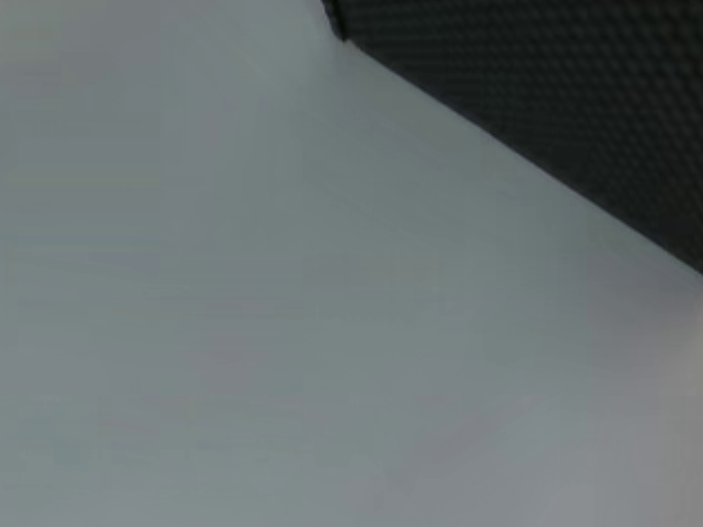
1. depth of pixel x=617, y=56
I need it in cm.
13.8
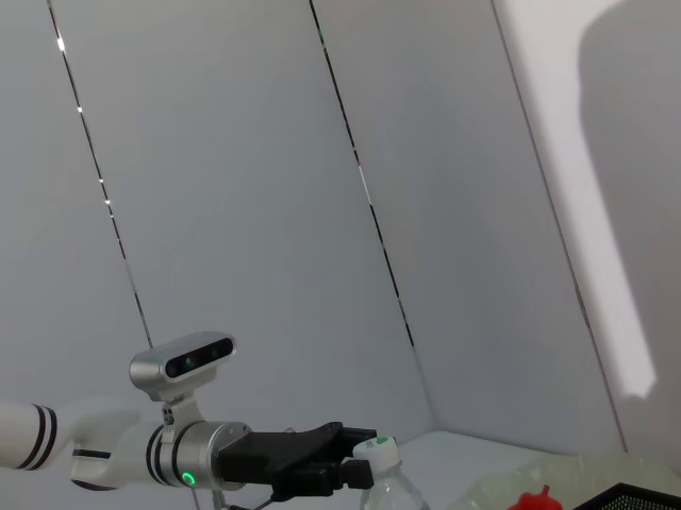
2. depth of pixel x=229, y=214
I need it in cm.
100.4
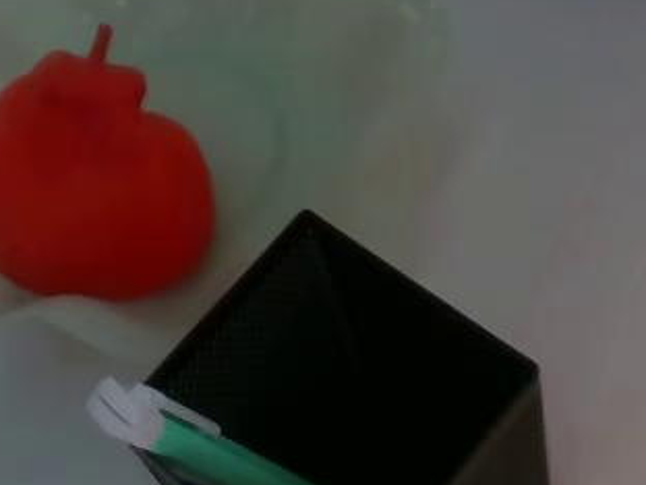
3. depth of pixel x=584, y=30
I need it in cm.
46.9
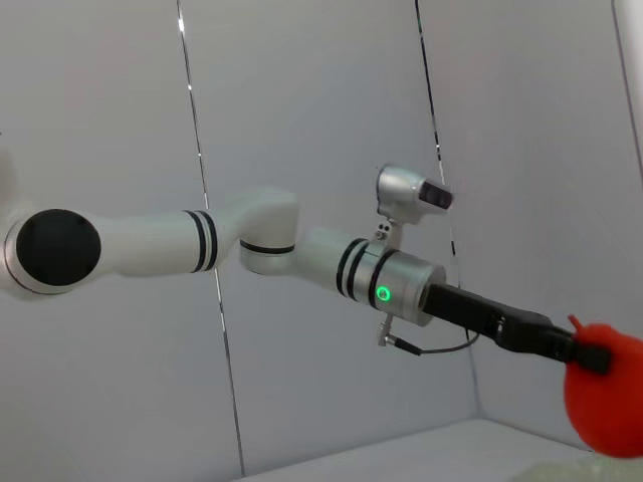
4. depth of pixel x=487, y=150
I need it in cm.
93.3
